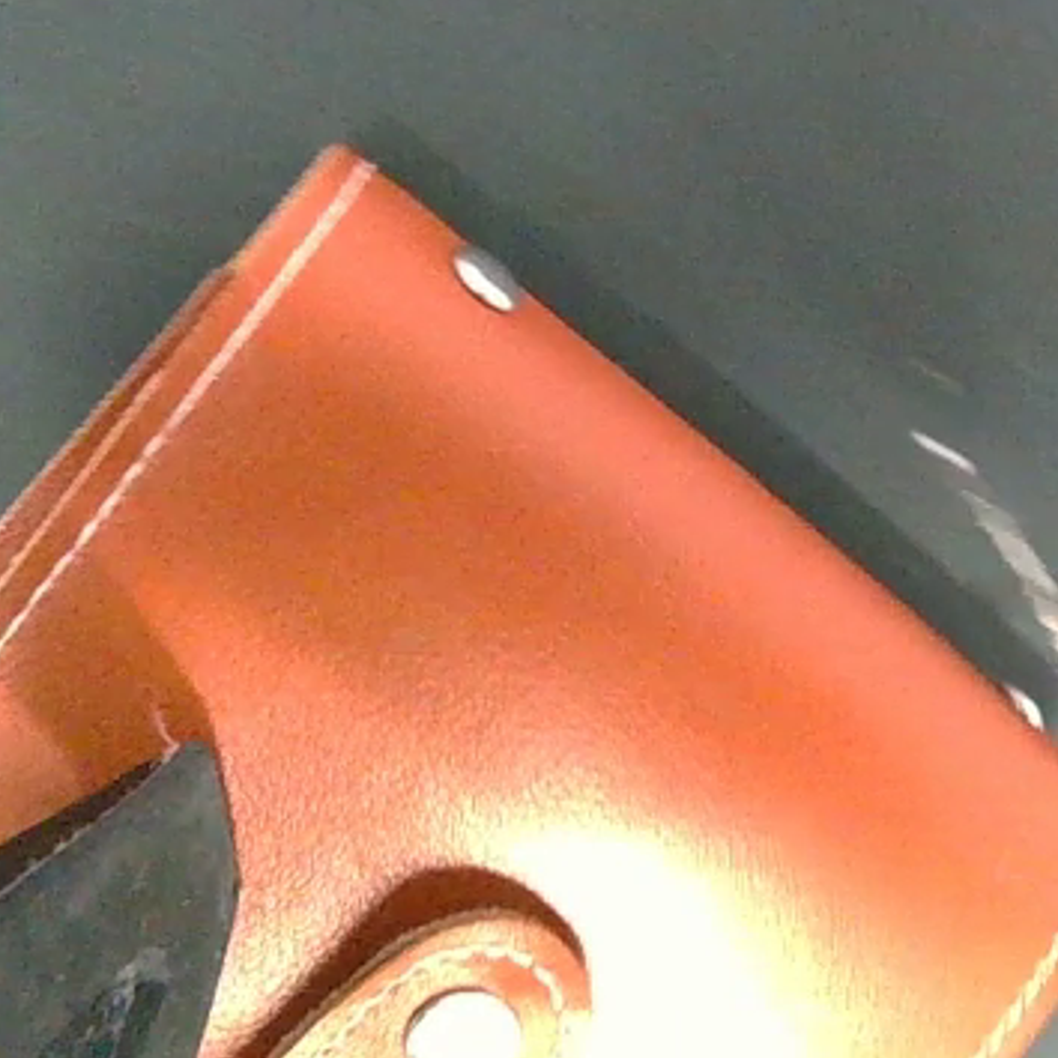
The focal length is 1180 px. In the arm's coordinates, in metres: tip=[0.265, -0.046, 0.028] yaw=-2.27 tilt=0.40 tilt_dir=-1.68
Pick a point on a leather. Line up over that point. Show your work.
Leather: at (497, 644)
Going straight down, the gripper lands at: (679, 800)
Error right in the image ≈ -0.014 m
Error up in the image ≈ 0.013 m
Image right, in the arm's axes = (cos(yaw), sin(yaw)) = (cos(-2.27), sin(-2.27)) = (-0.644, -0.765)
Image up, in the arm's axes = (-sin(yaw), cos(yaw)) = (0.765, -0.644)
Move = error right × image right + error up × image up = -0.014 × (-0.644, -0.765) + 0.013 × (0.765, -0.644) = (0.019, 0.002) m
Target = tip + move = (0.265, -0.046) + (0.019, 0.002) = (0.284, -0.044) m
Distance to move = √(0.019² + 0.002²) = 0.019 m
Lined up to begin with (within 0.02 m)? 0.019 < 0.02, so yes
